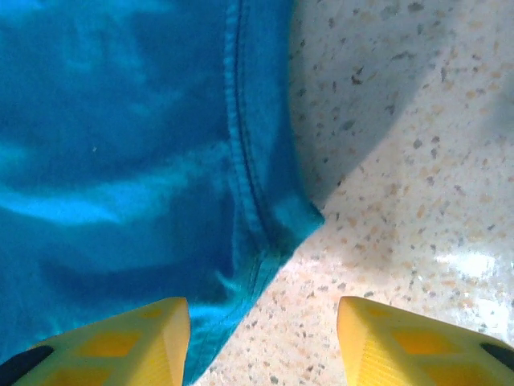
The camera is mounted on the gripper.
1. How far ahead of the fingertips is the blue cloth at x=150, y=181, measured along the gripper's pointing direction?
0.030 meters
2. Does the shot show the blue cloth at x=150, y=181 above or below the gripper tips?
above
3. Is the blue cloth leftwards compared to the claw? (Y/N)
Y
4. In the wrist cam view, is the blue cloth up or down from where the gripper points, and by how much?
0.029 meters up
